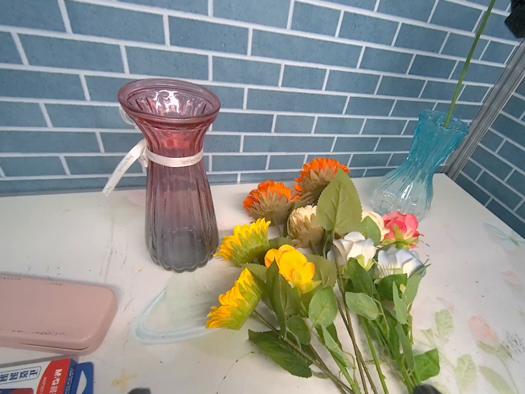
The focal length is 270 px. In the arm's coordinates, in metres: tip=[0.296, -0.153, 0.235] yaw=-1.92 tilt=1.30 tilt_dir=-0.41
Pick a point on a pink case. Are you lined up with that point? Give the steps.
Pink case: at (34, 314)
Spot straight below the gripper: below the picture
Offset right in the picture ~ -0.231 m
Offset up in the picture ~ 0.129 m
Picture right, in the arm's axes = (cos(yaw), sin(yaw)) = (cos(-1.92), sin(-1.92)) = (-0.342, -0.940)
Picture up, in the arm's axes = (-sin(yaw), cos(yaw)) = (0.940, -0.342)
Move = offset right * picture right + offset up * picture up = -0.231 * (-0.342, -0.940) + 0.129 * (0.940, -0.342) = (0.200, 0.173) m
Goal = tip + move = (0.296, -0.153) + (0.200, 0.173) = (0.496, 0.020) m
Length of the move = sqrt(0.200**2 + 0.173**2) = 0.264 m
Lined up (within 0.02 m)? 0.264 >= 0.02, so no
